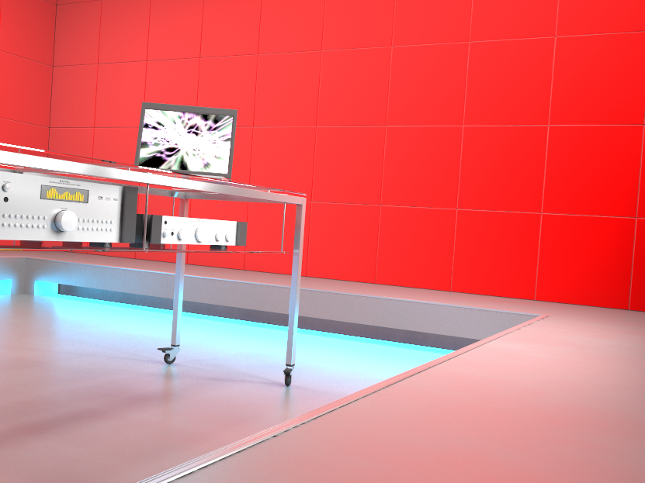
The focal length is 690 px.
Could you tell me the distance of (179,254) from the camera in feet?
8.87

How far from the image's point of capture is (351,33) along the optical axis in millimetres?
4467

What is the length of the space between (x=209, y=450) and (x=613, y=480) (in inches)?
41.5

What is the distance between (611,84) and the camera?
3.71 metres

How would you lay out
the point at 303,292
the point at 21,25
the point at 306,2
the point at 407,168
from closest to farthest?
the point at 303,292 → the point at 407,168 → the point at 306,2 → the point at 21,25

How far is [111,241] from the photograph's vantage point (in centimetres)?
172

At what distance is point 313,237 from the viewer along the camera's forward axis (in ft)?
15.0

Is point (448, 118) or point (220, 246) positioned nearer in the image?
point (220, 246)

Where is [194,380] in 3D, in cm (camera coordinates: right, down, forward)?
(-45, 49, 246)

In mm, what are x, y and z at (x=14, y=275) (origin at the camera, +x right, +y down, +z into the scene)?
(-2032, 226, 4623)

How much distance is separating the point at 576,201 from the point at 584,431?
286 centimetres

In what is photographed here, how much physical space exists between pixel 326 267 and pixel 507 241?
120cm

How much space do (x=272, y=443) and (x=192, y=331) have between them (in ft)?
8.66

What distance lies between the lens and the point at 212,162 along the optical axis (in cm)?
245

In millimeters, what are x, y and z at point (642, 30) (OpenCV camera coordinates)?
(1713, -1131, 3646)

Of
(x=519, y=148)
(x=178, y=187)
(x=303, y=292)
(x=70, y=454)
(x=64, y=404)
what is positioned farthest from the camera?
(x=519, y=148)

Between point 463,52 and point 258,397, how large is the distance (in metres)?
2.69

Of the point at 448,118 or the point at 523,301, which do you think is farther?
the point at 448,118

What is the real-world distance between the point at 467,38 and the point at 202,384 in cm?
273

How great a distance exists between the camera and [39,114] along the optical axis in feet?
18.6

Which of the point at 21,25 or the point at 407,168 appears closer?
the point at 407,168

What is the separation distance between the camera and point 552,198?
3850 millimetres

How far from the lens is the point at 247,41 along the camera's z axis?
4.84 m
